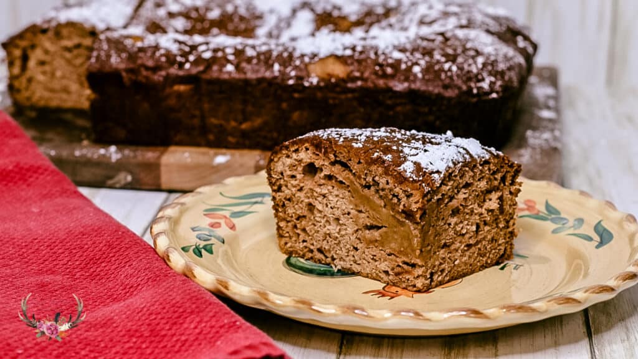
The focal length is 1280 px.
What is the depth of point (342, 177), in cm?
52.6
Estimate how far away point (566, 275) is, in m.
0.53
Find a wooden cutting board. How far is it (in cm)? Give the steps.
Position in the image: (237, 162)
Edges: (53, 162), (559, 132)
Apparent size = sqrt((559 - 53)**2 + (162 - 132)**2) = 507 px
Real size ~ 27.6 cm
Distance from the camera = focal length * real size / apparent size = 1280 * 27.6 / 507 = 69.7 cm
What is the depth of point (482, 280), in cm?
53.1
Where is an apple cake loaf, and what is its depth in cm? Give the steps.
Position in the image: (395, 204)
Edges: (272, 191), (513, 215)
Apparent size = sqrt((513 - 272)**2 + (215 - 191)**2) = 242 px
Real size ~ 10.0 cm
Distance from the camera = focal length * real size / apparent size = 1280 * 10.0 / 242 = 52.9 cm
